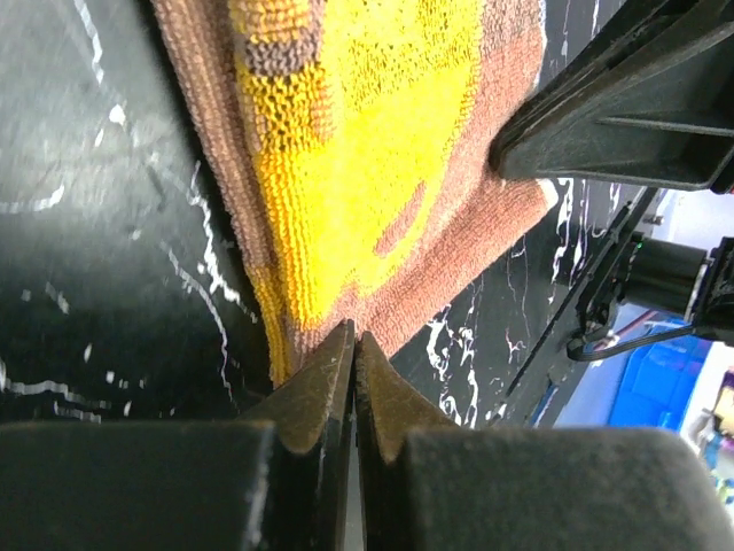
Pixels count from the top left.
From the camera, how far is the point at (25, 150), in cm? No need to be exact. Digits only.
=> 8
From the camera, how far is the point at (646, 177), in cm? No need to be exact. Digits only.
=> 19
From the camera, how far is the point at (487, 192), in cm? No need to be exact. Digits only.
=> 19
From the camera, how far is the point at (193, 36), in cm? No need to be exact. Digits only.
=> 9
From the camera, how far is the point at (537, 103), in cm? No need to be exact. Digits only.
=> 18
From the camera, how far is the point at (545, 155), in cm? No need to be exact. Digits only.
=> 18
